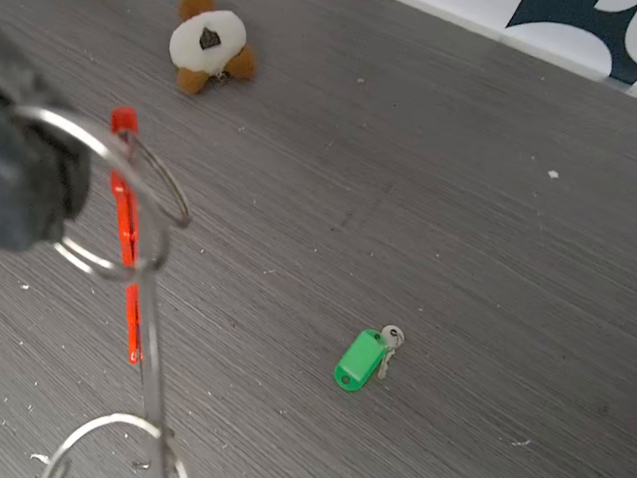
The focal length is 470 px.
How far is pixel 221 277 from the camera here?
382 mm

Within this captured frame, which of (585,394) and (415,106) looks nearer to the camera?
(585,394)

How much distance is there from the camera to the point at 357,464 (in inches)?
13.23

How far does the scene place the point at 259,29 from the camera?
1.673 feet

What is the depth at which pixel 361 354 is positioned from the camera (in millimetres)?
365

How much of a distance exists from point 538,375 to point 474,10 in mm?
355

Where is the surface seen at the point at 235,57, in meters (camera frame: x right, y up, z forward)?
(-0.085, 0.165, 0.464)

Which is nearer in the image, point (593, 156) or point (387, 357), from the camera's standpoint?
point (387, 357)

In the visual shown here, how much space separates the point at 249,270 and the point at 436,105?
231mm

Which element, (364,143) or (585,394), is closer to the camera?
(585,394)

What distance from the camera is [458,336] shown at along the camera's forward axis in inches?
15.30

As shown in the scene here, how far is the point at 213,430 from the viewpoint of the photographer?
1.075 ft

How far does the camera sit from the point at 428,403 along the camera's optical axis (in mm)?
362

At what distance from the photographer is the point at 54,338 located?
0.337 metres

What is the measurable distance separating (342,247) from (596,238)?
192 mm

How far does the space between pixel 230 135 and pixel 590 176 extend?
11.85 inches

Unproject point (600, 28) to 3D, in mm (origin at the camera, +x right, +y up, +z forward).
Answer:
(238, 174, 524)

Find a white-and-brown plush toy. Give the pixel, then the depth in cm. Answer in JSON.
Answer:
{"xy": [214, 43], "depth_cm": 45.1}
